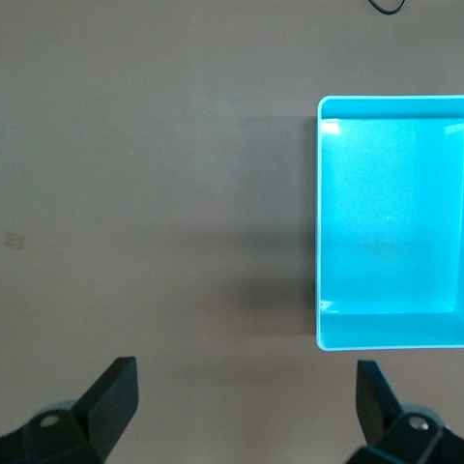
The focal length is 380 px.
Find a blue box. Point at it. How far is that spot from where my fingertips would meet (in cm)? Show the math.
Where the fingertips would meet: at (250, 369), depth ~ 16.4 cm
Blue box: at (415, 169), depth ~ 54.6 cm
Ahead = object depth - fingertip depth = 54.6 - 16.4 = 38.2 cm
Right of the fingertips ~ 21.6 cm
Down from the fingertips ~ -15.3 cm
Straight-line distance = sqrt(ahead**2 + right**2 + down**2) = sqrt(38.2**2 + 21.6**2 + (-15.3)**2) = 46.5 cm
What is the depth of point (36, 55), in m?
0.522
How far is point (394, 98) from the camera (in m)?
0.432
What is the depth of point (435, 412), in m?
0.606
